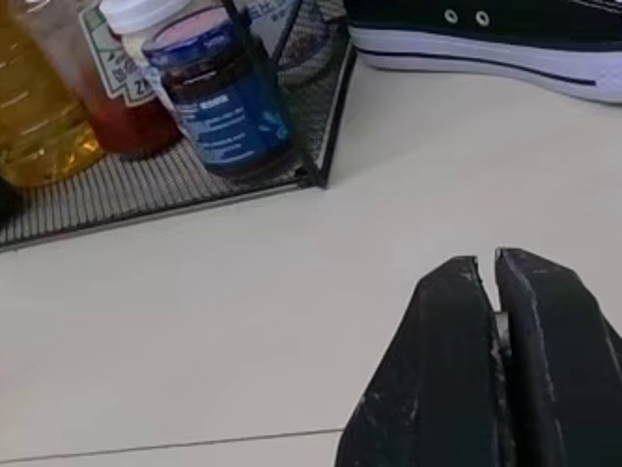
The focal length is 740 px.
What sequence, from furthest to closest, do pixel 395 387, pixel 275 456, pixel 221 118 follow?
pixel 221 118 > pixel 275 456 > pixel 395 387

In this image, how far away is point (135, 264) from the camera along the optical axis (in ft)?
1.322

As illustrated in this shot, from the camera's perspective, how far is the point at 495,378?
6.9cm

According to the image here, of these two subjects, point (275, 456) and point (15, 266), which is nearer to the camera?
point (275, 456)

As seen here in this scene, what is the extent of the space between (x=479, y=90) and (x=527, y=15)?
2.15 inches

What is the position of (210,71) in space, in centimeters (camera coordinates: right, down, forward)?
(-5.0, -8.1, 37.7)

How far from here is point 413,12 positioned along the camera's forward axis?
0.407 meters

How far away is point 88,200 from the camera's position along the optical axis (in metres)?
0.471

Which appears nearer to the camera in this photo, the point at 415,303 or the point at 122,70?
the point at 415,303

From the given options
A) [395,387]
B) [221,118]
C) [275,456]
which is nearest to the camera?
[395,387]

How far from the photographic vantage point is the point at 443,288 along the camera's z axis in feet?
0.274

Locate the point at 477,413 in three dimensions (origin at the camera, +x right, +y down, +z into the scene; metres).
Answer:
(0.015, 0.016, 0.065)

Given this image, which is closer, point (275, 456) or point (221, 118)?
point (275, 456)

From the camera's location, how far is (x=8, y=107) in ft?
1.568

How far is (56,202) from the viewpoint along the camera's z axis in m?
0.486

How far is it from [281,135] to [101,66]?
0.125 meters

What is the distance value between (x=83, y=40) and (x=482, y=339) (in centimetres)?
41.1

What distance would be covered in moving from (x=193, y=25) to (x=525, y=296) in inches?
13.40

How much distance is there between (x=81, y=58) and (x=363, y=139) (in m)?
0.173

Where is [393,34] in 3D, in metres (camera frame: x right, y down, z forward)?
(0.048, -0.117, 0.426)

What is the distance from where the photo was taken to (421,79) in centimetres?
42.8

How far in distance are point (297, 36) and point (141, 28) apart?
0.091 m

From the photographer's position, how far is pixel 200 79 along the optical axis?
379mm
